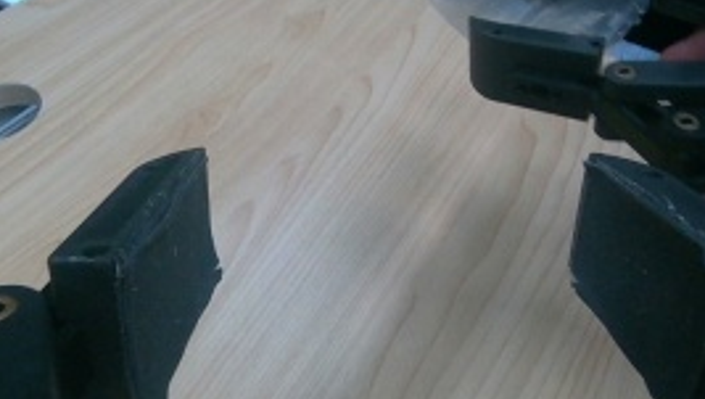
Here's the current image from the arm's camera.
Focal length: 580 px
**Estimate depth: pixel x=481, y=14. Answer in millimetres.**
Roughly 167 millimetres.

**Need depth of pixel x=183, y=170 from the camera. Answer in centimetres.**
It's 9.1 centimetres away.

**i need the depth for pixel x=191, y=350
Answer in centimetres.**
That's 24.1 centimetres.

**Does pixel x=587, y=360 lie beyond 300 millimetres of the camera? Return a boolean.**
False

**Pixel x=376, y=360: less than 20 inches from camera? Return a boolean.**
True

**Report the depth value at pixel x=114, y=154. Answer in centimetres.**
30.7 centimetres from the camera.

